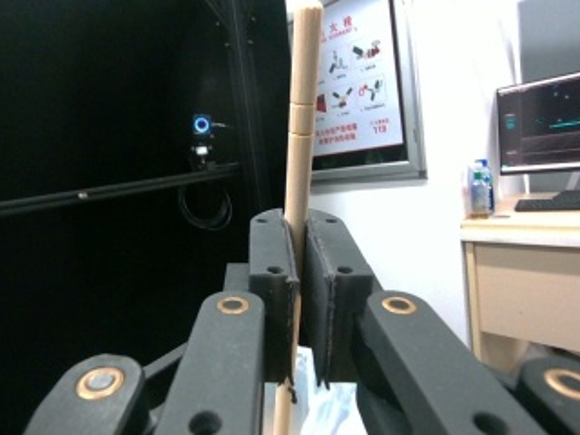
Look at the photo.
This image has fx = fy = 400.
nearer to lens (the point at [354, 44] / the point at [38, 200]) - the point at [38, 200]
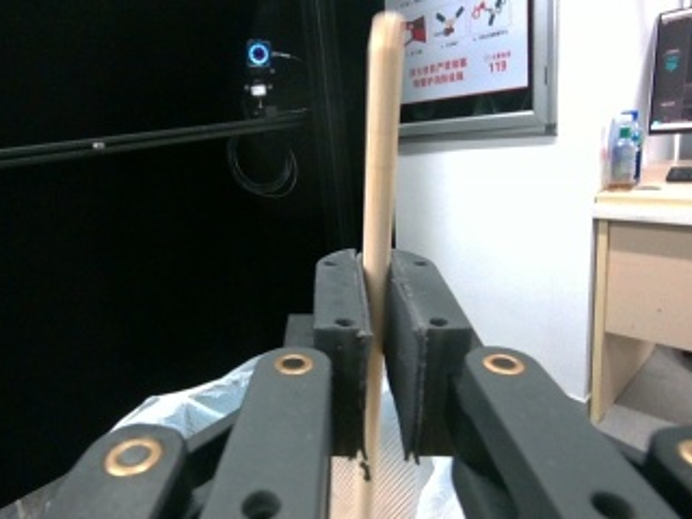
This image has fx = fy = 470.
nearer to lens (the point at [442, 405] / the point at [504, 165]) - the point at [442, 405]
